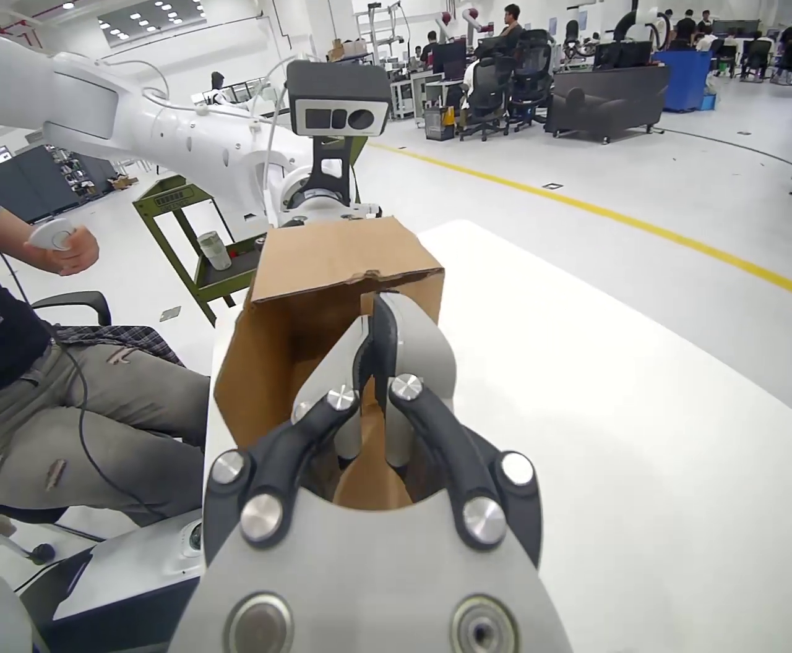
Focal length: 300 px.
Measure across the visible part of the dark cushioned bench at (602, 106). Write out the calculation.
Real span ≈ 131.3 cm
Opposite edges: (548, 110), (664, 102)
Span in pixels = √((664 - 548)² + (110 - 102)²) = 116 px
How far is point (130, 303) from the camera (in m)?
2.035
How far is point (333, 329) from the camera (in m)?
0.207
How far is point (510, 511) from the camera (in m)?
0.061
